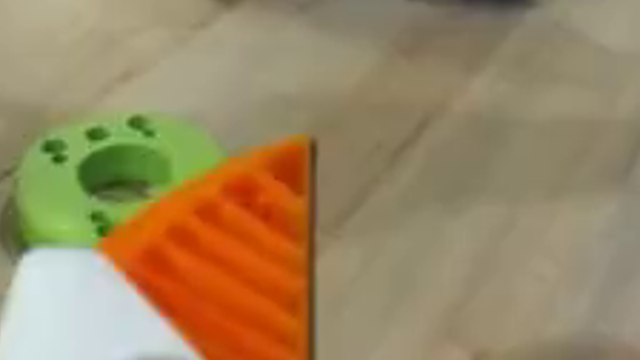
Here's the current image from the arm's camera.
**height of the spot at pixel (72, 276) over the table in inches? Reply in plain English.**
Its height is 7.8 in.

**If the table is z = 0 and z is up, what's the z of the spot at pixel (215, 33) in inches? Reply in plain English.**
Its height is 0.0 in.

